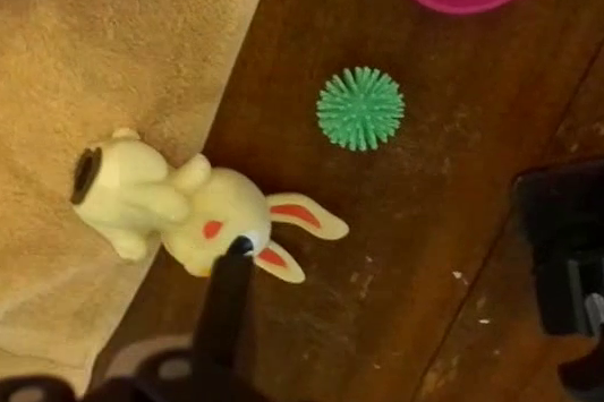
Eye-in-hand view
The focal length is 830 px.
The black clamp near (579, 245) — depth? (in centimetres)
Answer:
38 centimetres
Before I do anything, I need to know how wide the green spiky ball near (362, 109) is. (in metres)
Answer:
0.04 metres
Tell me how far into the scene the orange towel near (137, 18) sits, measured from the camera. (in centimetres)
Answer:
37 centimetres
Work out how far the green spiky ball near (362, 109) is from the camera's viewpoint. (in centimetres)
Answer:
37 centimetres
